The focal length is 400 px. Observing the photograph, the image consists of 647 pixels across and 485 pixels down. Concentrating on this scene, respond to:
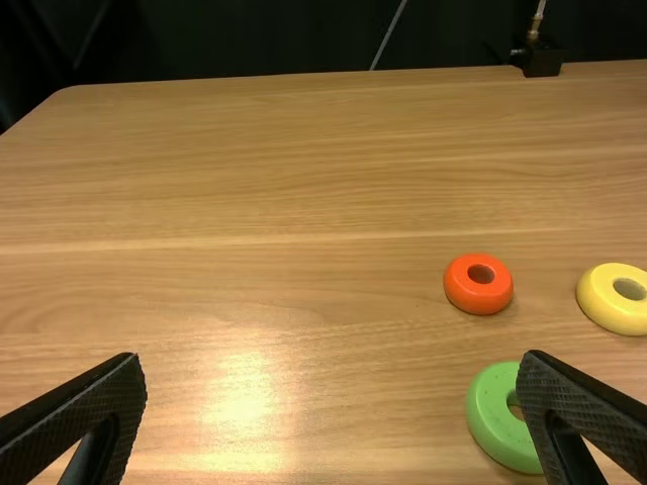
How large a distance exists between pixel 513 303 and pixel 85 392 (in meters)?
0.251

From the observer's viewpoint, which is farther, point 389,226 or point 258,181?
point 258,181

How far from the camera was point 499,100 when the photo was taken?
48.1 centimetres

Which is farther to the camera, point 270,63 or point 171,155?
point 270,63

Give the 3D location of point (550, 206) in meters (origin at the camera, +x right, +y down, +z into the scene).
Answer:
(0.187, -0.029, 0.329)

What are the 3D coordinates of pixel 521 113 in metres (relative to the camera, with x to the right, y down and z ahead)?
(0.225, -0.147, 0.454)

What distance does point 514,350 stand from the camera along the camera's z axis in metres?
0.233

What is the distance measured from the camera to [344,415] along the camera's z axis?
20.9 centimetres

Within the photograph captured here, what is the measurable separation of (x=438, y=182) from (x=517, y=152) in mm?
101

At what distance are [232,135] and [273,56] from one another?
0.810 feet

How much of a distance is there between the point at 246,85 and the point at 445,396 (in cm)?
48.7

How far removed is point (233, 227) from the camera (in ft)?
1.070

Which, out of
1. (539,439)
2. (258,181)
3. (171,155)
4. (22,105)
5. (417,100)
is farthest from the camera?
(22,105)

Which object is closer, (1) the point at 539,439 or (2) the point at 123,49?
(1) the point at 539,439

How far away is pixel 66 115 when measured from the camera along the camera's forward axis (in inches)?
19.89

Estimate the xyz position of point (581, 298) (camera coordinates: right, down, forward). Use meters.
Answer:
(0.161, 0.037, 0.248)

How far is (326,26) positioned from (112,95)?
1.062 feet

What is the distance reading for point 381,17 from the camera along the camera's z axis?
0.582 meters

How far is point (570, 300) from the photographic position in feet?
0.843

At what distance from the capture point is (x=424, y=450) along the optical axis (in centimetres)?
19.4

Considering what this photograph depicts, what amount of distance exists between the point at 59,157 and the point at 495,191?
45.0cm

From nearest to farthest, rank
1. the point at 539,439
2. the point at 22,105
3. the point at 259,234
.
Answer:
1. the point at 539,439
2. the point at 259,234
3. the point at 22,105

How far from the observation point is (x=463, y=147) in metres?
0.404
